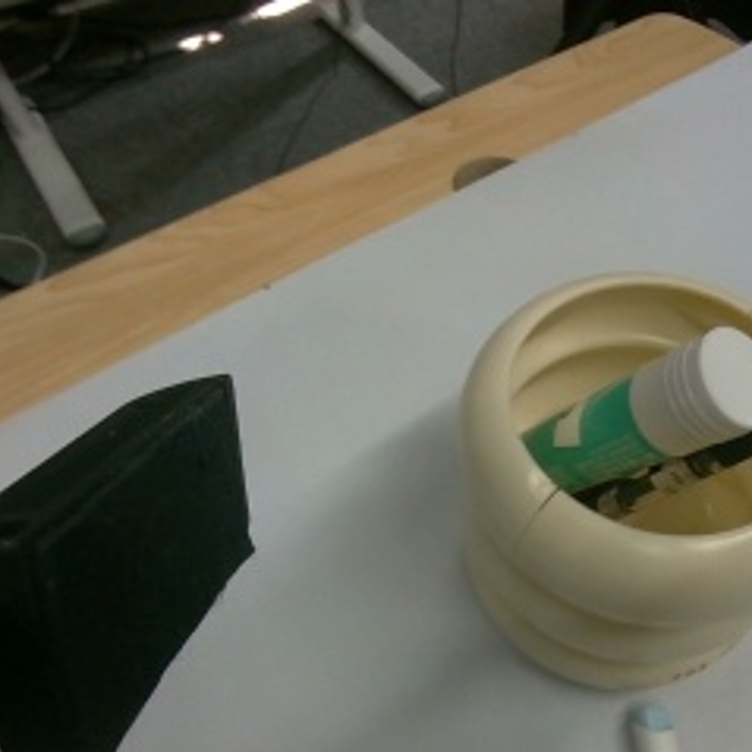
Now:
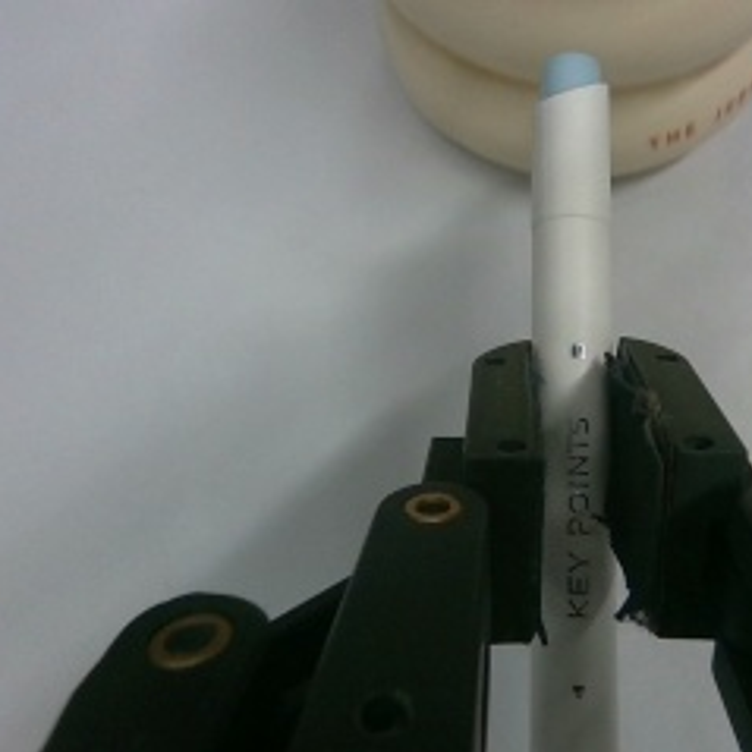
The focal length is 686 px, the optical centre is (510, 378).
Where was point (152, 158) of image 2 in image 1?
[277, 632]
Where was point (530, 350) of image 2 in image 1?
out of view
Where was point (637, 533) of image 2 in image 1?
on the gripper
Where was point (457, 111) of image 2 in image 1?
[530, 640]
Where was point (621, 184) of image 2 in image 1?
[648, 680]
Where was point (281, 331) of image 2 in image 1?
out of view
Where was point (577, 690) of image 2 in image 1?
out of view
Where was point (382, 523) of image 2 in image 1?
on the gripper
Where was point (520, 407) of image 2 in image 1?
on the gripper
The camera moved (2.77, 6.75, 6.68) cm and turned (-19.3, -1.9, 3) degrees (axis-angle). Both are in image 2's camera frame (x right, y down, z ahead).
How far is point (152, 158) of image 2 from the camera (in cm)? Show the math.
Match in image 1: (277, 632)
Lens distortion: small
With the camera's turn undone = (277, 632) rotated by (19.3, 1.9, -3) degrees = (323, 399)
Disparity in y = 399 - 158 = 241 px
Pixels from centre = 399 - 378 = 21 px
Depth = (focal length * move down - pixels from centre * move ahead) / disparity = (686 * 6.75 - 21 * 6.68) / 241 = (4630.5 - 140.28) / 241 = 4490.22 / 241 = 18.6 cm
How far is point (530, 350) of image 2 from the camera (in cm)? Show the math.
Match in image 1: out of view, so can't triangulate
Estimated depth ≈ 9.7 cm
